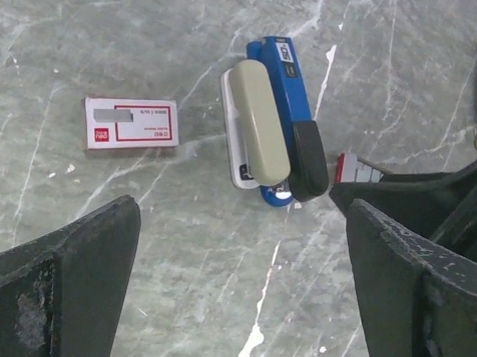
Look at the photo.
State the lateral offset of the small red-and-white box near column 127, row 123 with respect to the gripper tips.
A: left 9.2 cm
B: right 9.2 cm
A
How far should the end effector advance along its axis to be level with the small red-and-white box near column 127, row 123?
A: 27.4 cm
B: 14.0 cm
C: 7.1 cm
B
